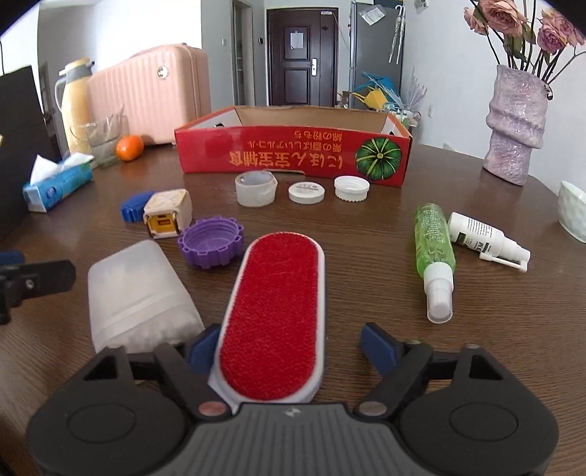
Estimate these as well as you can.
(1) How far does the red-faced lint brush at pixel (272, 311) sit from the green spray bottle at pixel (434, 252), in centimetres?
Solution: Close to 13.1 cm.
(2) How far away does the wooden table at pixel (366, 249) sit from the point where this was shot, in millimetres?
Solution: The camera is 231 mm from the wooden table at pixel (366, 249).
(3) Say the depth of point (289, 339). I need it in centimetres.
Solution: 12.2 cm or so.
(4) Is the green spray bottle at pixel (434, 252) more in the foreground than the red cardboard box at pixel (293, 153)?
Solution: Yes
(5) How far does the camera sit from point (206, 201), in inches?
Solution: Estimated at 12.0 in.
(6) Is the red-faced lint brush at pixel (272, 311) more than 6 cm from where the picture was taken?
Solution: Yes
